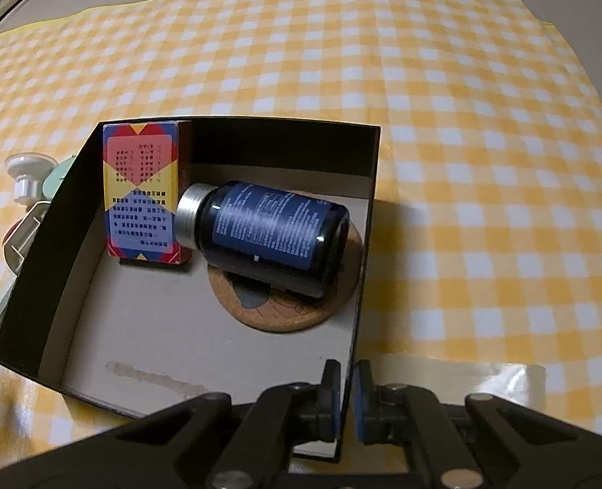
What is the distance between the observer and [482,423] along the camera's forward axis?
68 mm

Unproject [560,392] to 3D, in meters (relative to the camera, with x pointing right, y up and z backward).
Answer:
(0.156, -0.089, -0.188)

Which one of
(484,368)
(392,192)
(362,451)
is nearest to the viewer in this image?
(362,451)

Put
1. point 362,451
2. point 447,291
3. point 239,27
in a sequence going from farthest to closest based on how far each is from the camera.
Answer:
point 239,27 → point 447,291 → point 362,451

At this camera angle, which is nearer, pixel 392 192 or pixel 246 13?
pixel 392 192

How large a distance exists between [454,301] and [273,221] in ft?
0.399

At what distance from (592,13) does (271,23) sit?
1.704ft

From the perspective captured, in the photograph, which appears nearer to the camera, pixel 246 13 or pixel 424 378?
pixel 424 378

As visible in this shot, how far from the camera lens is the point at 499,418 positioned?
0.067 metres

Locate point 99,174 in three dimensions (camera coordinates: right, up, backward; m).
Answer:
(-0.147, 0.052, -0.255)

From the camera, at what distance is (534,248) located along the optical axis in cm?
23.8

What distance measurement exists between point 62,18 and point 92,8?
0.217ft

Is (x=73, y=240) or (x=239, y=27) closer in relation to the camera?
(x=73, y=240)

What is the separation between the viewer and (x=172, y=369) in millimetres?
221

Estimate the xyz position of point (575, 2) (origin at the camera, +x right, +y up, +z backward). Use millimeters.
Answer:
(440, 424, -443)

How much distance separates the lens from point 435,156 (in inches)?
11.17

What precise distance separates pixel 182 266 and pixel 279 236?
3.74 inches

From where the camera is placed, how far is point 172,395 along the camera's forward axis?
8.35 inches

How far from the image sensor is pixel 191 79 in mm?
370

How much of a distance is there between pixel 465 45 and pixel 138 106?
35.1cm

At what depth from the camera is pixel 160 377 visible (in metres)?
0.218

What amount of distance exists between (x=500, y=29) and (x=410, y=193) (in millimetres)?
308

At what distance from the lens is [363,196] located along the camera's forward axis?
261 millimetres
